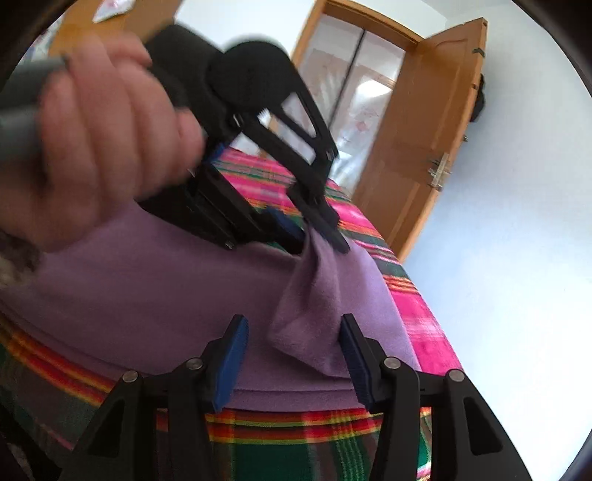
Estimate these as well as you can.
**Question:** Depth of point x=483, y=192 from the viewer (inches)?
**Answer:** 38.6 inches

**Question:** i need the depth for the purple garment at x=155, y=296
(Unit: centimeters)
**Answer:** 14.7 centimeters

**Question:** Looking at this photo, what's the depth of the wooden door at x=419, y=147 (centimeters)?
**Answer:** 119.4 centimeters

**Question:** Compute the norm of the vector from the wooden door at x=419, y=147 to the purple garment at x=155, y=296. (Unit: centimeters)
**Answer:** 159.0 centimeters

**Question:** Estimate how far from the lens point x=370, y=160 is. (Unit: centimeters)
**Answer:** 192.7 centimeters

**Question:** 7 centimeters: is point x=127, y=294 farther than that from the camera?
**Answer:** yes

